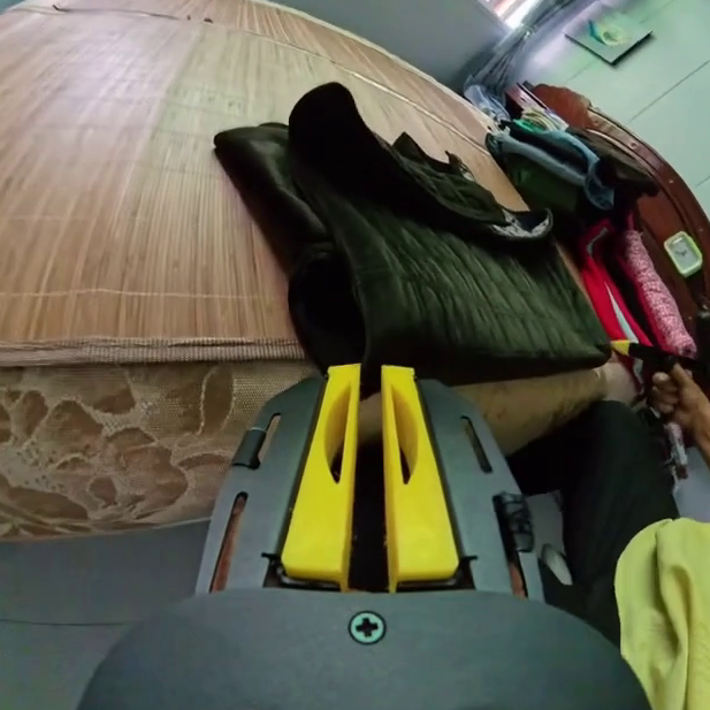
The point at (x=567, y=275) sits 57 cm from the camera.
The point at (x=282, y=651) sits 4 cm from the camera.
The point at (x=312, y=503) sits 7 cm from the camera.
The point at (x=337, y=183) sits 27 cm from the camera.
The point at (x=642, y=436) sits 47 cm from the camera.
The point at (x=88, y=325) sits 15 cm from the camera.
